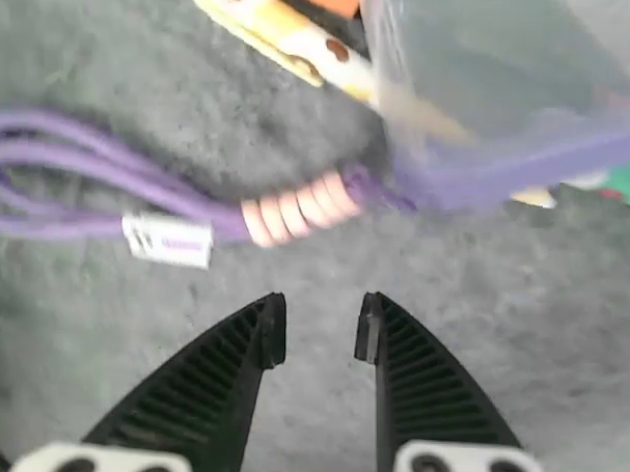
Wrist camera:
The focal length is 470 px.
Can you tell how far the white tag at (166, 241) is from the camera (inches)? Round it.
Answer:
approximately 7 in
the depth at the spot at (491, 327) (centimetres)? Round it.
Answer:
approximately 19 cm
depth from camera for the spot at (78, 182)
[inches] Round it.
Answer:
approximately 6 in
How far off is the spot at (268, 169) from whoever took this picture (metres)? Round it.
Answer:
approximately 0.16 m
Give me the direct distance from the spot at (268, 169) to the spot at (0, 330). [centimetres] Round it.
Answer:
approximately 14 cm
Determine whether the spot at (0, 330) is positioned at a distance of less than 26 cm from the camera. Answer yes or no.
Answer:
yes
